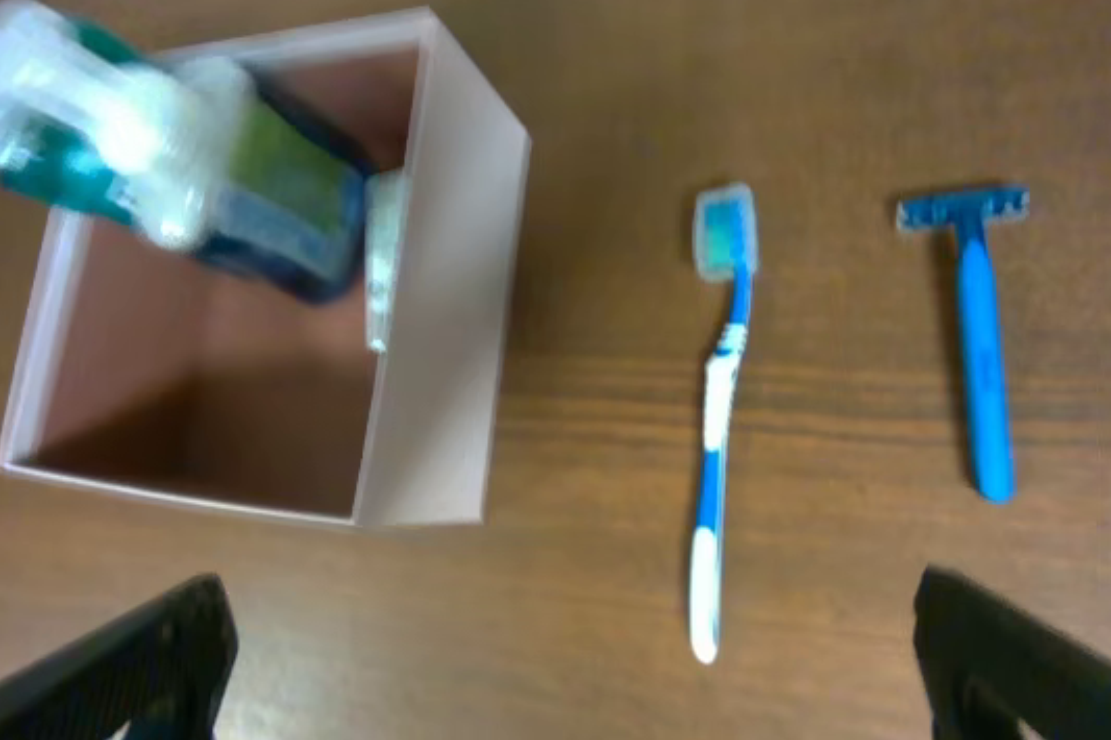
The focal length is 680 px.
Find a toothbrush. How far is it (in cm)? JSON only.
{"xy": [726, 219], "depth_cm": 28.2}
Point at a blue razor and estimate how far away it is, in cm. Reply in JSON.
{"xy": [968, 209], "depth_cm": 25.0}
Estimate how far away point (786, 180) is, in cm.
28.5
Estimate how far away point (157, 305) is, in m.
0.363
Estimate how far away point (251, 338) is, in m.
0.376
